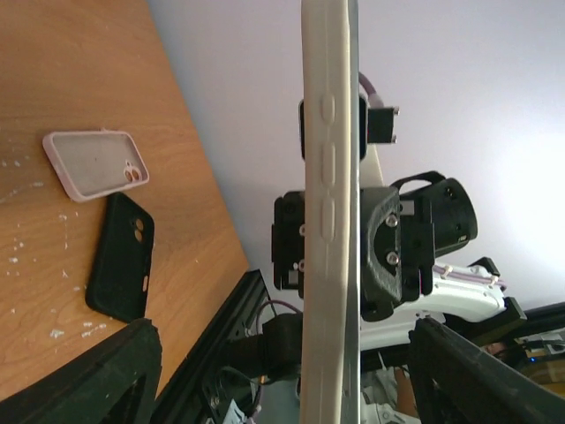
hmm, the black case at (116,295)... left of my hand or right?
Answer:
left
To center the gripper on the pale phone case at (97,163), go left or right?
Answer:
left
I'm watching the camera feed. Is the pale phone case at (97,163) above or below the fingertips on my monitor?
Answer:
above
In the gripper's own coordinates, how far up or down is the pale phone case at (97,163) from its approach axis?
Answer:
down: 0.047 m
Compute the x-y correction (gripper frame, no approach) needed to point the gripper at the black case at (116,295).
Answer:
left: 0.179 m; down: 0.163 m
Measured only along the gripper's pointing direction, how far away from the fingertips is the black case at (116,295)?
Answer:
0.224 m
